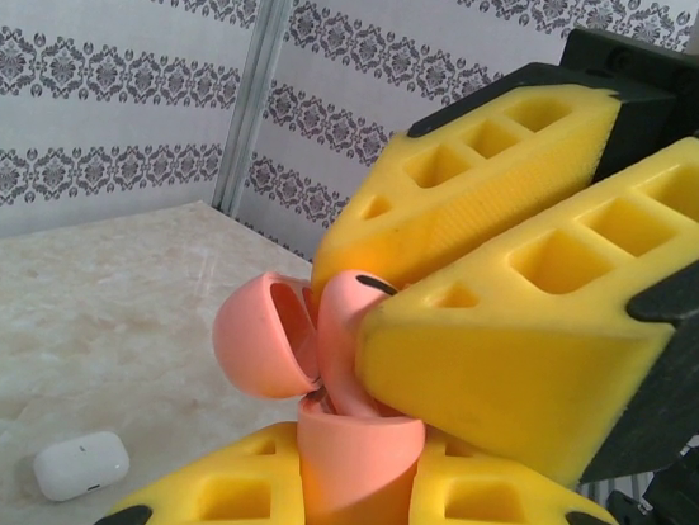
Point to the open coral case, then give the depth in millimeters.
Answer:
(349, 504), 73 millimeters

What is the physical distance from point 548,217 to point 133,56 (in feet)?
2.37

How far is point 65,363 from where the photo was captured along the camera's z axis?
46.0 centimetres

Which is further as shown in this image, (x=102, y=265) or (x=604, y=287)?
(x=102, y=265)

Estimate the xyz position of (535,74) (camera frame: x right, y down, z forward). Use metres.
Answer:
(0.040, -0.040, 0.107)

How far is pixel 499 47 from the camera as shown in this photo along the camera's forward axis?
70.3 cm

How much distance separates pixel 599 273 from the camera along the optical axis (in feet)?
0.22

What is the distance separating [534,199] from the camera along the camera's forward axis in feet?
0.30

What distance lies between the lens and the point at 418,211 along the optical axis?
83 mm

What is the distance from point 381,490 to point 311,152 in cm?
83.4

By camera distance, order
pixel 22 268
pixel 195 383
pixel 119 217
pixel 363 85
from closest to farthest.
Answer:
pixel 195 383 → pixel 22 268 → pixel 119 217 → pixel 363 85

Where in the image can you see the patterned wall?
(70,79)

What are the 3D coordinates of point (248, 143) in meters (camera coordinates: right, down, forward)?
(-0.185, -0.216, 0.914)

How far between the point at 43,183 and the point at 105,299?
0.20 meters

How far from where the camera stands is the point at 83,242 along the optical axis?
65.3 centimetres

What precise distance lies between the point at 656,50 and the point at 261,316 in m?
0.10

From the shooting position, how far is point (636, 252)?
7.1 centimetres

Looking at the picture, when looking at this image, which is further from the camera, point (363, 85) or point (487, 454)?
point (363, 85)

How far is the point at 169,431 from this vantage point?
0.43 m
